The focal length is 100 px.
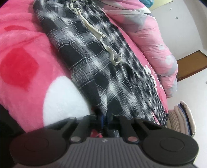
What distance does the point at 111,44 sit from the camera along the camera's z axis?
288 mm

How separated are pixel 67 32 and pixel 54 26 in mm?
25

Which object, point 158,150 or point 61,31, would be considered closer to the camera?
point 158,150

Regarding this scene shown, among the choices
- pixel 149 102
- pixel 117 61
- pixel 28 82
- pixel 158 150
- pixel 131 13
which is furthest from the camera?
pixel 131 13

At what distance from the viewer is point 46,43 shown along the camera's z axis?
4.39 inches

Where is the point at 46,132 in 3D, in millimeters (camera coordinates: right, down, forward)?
(-47, 36, 62)

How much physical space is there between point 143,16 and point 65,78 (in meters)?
0.631

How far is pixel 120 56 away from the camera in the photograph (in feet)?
0.874

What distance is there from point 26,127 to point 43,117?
0.080 ft

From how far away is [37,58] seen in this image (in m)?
0.091

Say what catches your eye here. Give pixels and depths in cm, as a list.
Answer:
- rolled quilt (155, 45): 59.7 cm
- plaid trousers (93, 62): 18.0 cm
- pink blanket (25, 64): 7.7 cm

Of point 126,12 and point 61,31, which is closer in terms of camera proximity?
point 61,31

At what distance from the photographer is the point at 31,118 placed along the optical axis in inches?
2.92

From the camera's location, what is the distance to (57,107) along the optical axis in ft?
0.319

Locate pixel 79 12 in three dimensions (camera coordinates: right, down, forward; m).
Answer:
(-0.073, -0.212, 0.208)

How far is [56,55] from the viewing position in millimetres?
123

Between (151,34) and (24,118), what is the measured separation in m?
0.734

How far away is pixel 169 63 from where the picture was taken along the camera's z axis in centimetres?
72.0
